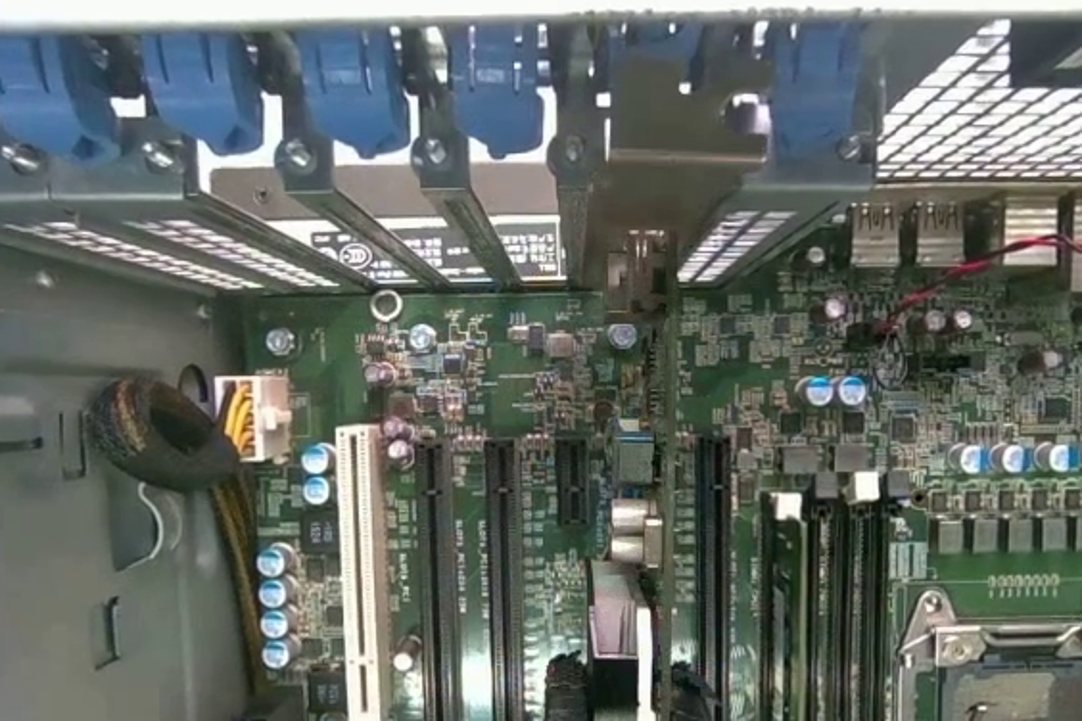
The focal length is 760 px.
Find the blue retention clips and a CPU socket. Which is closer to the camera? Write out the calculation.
Blue retention clips: pixel (350, 83), depth ≈ 9.6 cm
CPU socket: pixel (1021, 706), depth ≈ 22.9 cm
Depths: 9.6 < 22.9
Answer: blue retention clips
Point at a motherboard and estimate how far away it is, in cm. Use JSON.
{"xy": [937, 395], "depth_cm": 22.3}
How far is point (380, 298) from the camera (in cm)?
21.9
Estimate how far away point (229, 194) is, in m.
0.120
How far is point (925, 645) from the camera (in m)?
0.227
